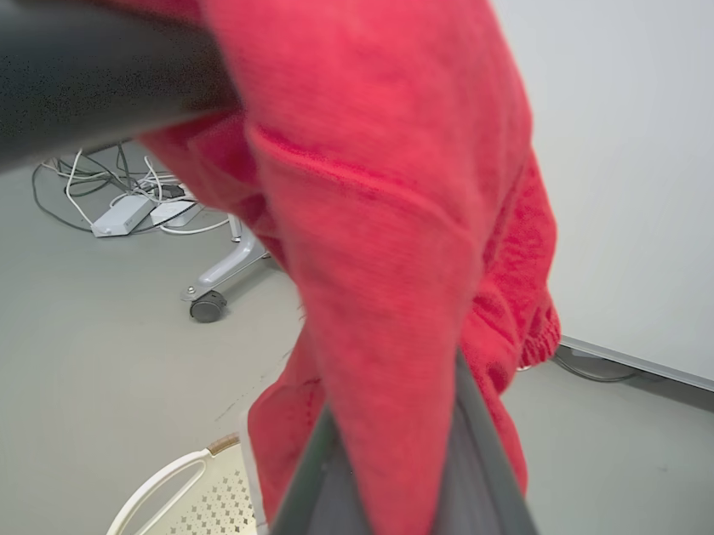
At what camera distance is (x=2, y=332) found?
856 millimetres

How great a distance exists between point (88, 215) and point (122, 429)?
82.7cm

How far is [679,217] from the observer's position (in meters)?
0.461

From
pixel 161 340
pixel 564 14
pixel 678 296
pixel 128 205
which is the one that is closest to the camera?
pixel 564 14

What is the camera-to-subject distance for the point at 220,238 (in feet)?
3.671

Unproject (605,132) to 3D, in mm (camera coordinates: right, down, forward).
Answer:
(295, -162, 465)

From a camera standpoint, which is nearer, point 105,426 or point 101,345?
point 105,426

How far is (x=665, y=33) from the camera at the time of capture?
15.34 inches

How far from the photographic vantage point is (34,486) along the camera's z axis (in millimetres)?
582

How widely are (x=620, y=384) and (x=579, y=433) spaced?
14.2 cm

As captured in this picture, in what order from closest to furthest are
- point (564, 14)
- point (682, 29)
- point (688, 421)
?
1. point (682, 29)
2. point (564, 14)
3. point (688, 421)

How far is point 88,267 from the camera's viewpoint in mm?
1034

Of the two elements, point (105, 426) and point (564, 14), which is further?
point (105, 426)

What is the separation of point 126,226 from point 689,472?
130.9cm

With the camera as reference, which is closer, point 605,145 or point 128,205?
point 605,145

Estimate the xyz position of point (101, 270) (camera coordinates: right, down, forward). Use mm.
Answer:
(-582, 6, 1019)

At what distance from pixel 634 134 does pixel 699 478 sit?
47.2 centimetres

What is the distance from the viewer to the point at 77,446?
627 mm

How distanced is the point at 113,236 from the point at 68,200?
339 millimetres

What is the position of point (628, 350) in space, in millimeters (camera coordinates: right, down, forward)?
(412, 126, 584)

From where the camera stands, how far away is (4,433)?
65.8 cm

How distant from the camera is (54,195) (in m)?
1.392

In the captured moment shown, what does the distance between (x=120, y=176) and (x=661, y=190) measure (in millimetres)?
1514
